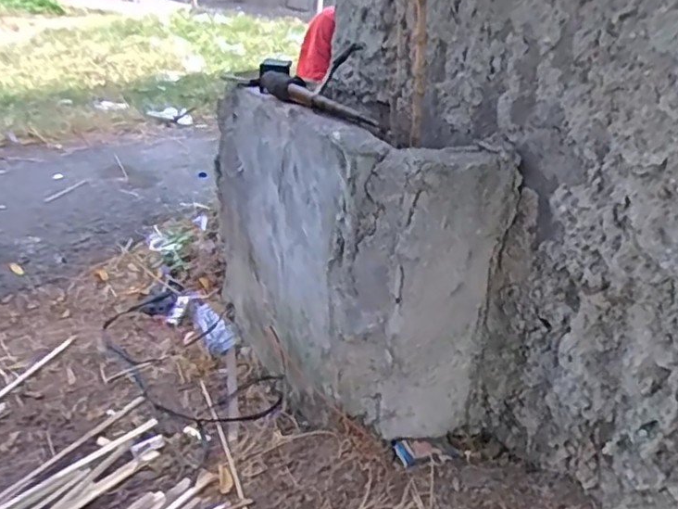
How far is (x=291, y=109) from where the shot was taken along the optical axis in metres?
1.110

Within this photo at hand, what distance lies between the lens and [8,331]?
59.29 inches

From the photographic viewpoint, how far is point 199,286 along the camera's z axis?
1.664m

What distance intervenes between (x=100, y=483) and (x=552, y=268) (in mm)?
864

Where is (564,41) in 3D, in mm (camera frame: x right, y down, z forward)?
(331, -313, 893)

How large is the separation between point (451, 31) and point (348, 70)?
29.7cm

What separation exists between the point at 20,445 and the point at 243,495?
1.546 feet

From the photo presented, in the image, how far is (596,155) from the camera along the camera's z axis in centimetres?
87.0

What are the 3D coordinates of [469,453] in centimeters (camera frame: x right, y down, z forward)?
(23.9, 36.5, 112.2)

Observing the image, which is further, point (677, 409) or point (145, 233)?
point (145, 233)

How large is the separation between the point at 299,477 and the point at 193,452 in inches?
8.96

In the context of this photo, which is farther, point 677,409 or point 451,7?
point 451,7

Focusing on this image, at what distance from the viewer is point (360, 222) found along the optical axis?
3.219 feet

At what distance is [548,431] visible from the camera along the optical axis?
102.9cm

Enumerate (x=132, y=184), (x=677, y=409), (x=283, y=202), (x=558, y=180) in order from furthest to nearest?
(x=132, y=184) > (x=283, y=202) > (x=558, y=180) > (x=677, y=409)

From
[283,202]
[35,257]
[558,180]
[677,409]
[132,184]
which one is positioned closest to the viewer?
[677,409]

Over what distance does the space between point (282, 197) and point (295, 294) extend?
18.9cm

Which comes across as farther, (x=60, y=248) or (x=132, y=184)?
(x=132, y=184)

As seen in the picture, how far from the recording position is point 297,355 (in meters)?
1.231

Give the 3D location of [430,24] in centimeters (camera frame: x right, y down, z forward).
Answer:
(16.4, -41.0, 109.6)

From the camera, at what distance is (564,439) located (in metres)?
0.998

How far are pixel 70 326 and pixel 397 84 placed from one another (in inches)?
39.22

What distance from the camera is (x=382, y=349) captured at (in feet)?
3.367
